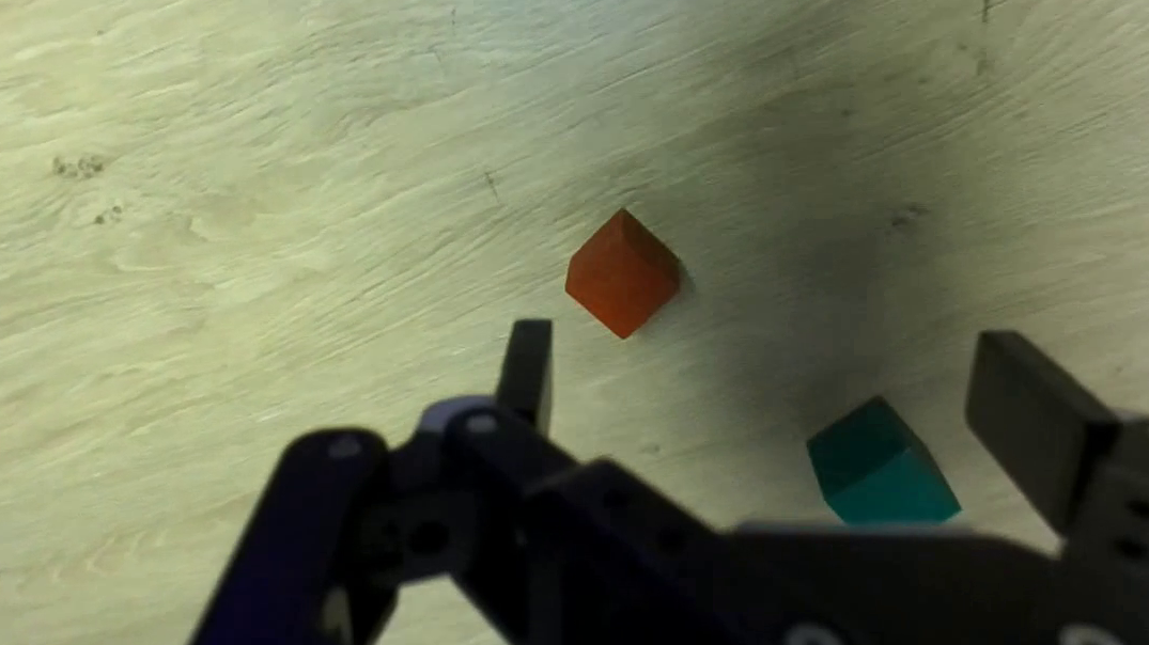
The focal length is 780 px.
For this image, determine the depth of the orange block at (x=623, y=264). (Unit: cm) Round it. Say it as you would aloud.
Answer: Thirty-six centimetres
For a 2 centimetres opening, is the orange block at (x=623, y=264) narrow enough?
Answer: No
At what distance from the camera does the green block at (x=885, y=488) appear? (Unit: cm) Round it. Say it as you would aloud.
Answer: Thirty-nine centimetres
